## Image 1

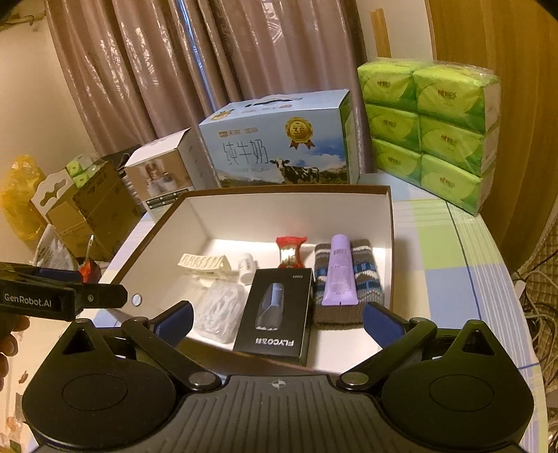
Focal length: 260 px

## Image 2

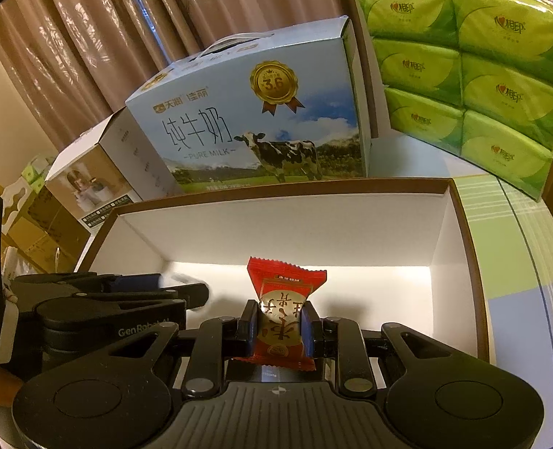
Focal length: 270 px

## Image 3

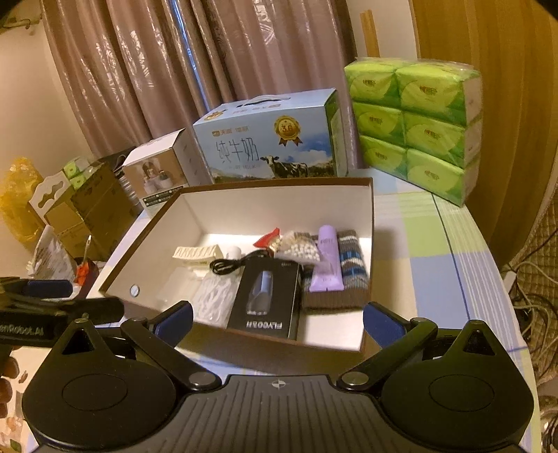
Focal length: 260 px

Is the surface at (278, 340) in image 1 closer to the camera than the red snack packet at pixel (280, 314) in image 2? No
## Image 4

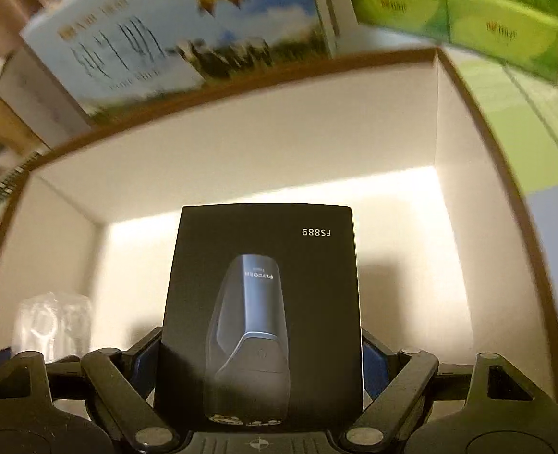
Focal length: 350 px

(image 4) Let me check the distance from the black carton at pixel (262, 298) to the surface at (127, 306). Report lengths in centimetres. Approximately 21.2 centimeters
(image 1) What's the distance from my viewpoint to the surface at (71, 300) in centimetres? Approximately 12.9 centimeters
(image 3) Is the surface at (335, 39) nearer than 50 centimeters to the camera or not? No
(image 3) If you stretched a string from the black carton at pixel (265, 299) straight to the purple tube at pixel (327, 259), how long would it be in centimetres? Approximately 10.5 centimeters
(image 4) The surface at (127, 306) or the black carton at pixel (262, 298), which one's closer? The black carton at pixel (262, 298)
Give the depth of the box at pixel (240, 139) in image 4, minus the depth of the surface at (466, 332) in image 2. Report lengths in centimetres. 13.2 centimeters
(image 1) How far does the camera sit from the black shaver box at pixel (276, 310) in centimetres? Approximately 30.4 centimeters
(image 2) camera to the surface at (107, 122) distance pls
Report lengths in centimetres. Approximately 31.1 centimeters
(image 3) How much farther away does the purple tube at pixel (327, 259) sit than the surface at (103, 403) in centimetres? Approximately 31.9 centimeters
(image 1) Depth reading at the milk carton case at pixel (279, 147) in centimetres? Approximately 43.1 centimeters
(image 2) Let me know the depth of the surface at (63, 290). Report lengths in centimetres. Approximately 13.1 centimeters
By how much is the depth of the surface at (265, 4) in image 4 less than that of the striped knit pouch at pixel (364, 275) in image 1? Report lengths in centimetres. 8.5 centimeters
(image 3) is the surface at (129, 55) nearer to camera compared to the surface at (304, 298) No
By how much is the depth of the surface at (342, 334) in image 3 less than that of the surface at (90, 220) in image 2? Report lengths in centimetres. 5.6 centimeters
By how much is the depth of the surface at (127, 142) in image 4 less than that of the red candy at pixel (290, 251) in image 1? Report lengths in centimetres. 14.6 centimeters
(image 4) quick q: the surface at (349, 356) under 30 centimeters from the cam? Yes
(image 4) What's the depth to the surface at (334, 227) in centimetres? Approximately 14.3 centimeters
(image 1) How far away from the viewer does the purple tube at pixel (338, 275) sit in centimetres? Approximately 33.2 centimeters
